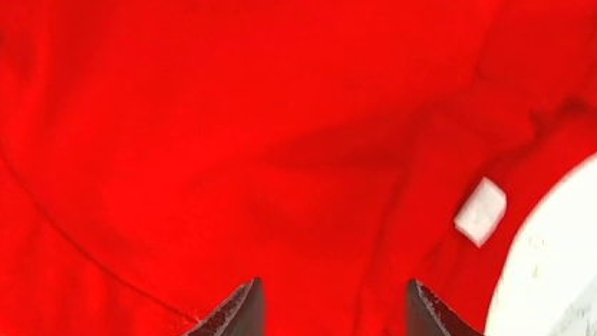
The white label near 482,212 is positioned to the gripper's right.
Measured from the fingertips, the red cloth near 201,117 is 115 millimetres away.
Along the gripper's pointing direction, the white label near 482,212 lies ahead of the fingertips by 98 millimetres.
